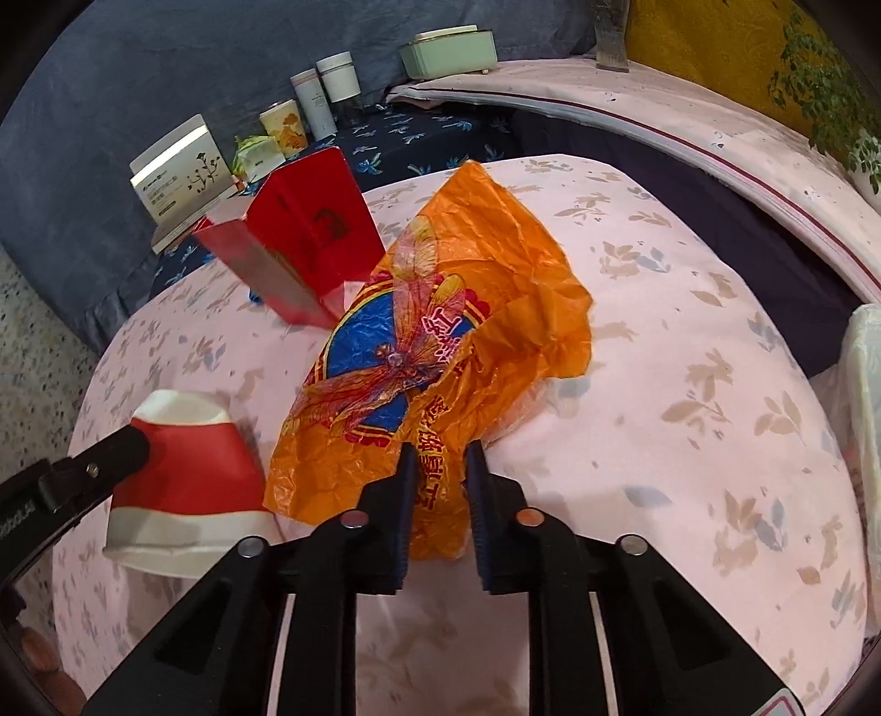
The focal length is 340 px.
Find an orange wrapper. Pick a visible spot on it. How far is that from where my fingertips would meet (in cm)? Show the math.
Where the fingertips would meet: pixel (445, 464), depth ≈ 12.9 cm
Orange wrapper: pixel (475, 307), depth ≈ 11.4 cm
Ahead = object depth - fingertip depth = 11.4 - 12.9 = -1.5 cm
Right of the fingertips ≈ 1.0 cm
Down from the fingertips ≈ -5.8 cm
Distance = √(ahead² + right² + down²) = √((-1.5)² + 1.0² + (-5.8)²) = 6.1 cm
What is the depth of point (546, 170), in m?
0.257
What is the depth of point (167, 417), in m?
0.120
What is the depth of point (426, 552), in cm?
10.9
